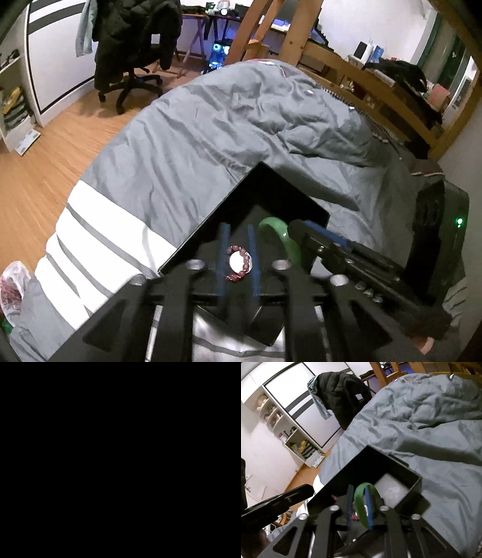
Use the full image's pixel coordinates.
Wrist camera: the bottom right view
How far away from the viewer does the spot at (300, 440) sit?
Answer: 71.7 inches
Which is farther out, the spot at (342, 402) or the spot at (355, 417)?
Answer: the spot at (342, 402)
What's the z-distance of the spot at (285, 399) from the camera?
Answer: 47.8 inches
